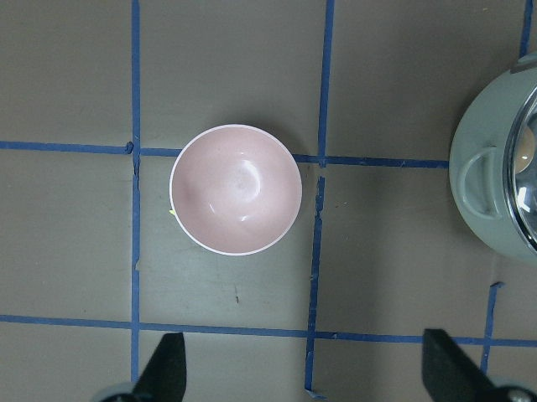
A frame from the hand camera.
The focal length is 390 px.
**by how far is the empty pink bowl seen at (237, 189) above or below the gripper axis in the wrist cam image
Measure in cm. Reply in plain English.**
Seen from the wrist camera, the empty pink bowl sits off the gripper axis vertically, at 3.7 cm up.

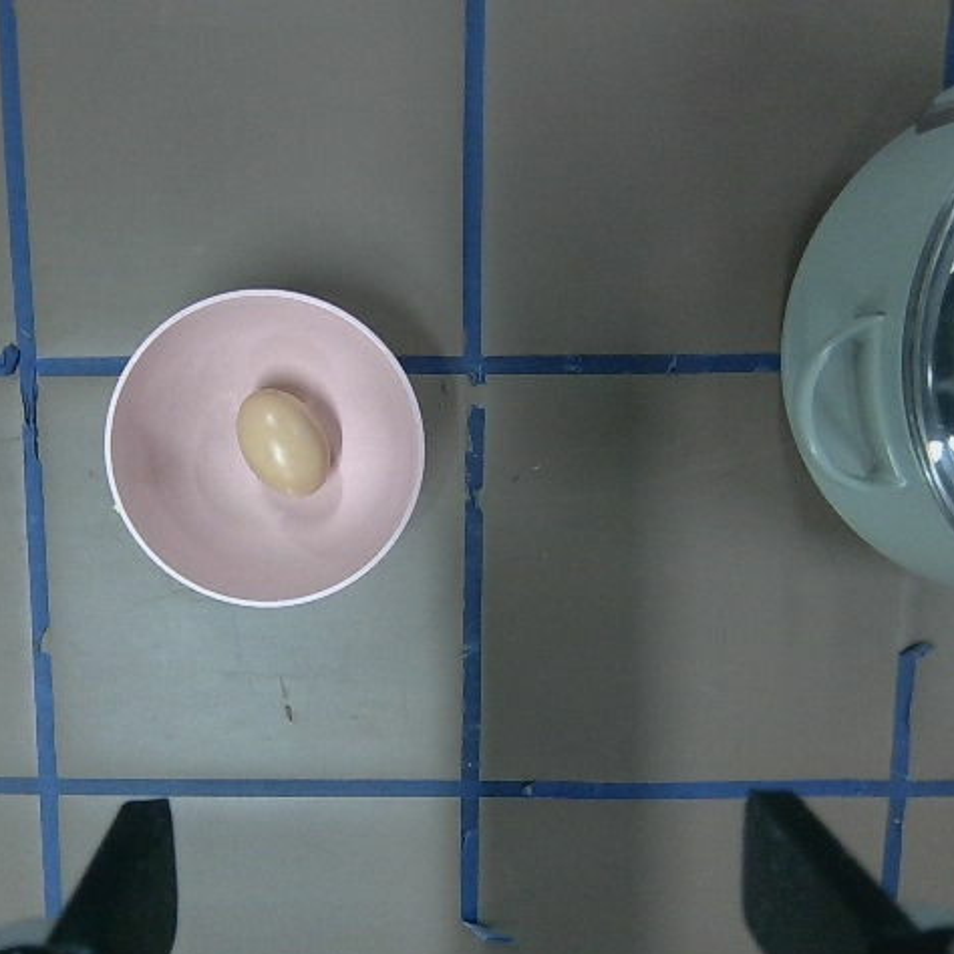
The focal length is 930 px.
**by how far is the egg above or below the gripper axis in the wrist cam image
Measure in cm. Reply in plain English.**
Seen from the wrist camera, the egg sits off the gripper axis vertically, at 4.9 cm up.

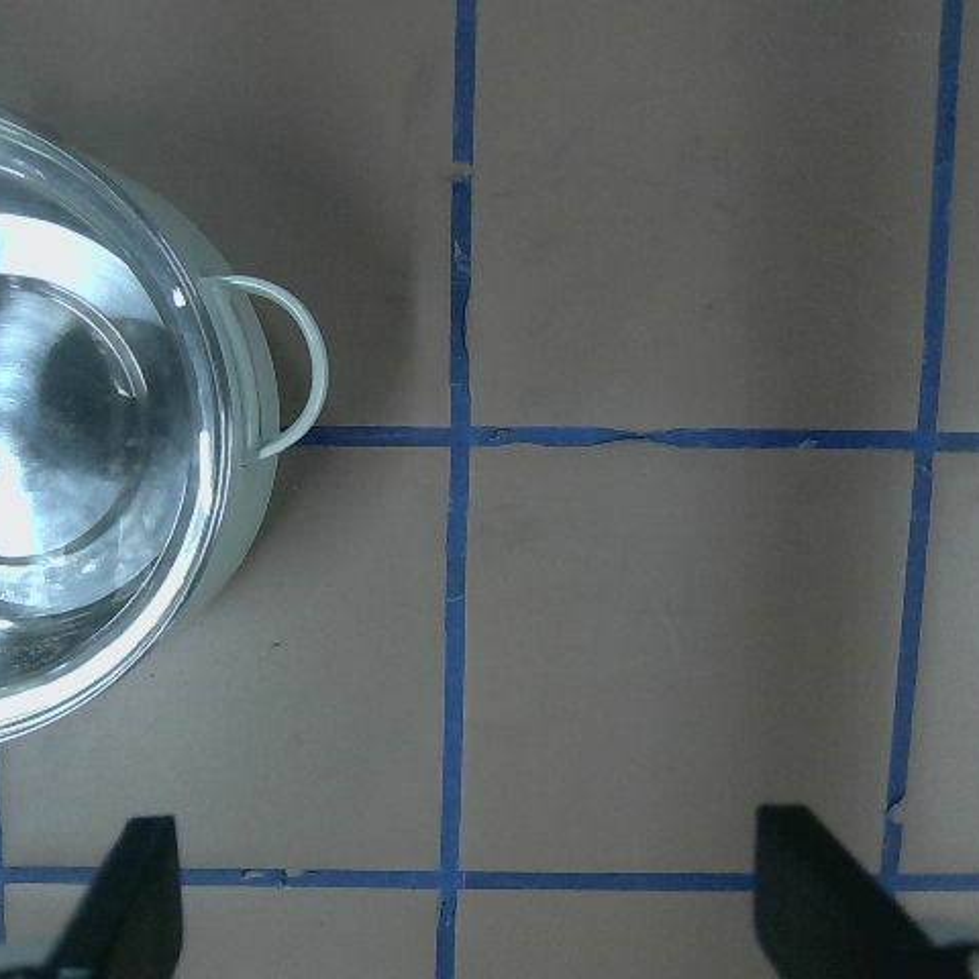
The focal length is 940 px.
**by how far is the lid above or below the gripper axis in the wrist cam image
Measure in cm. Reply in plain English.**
Seen from the wrist camera, the lid sits off the gripper axis vertically, at 7.1 cm up.

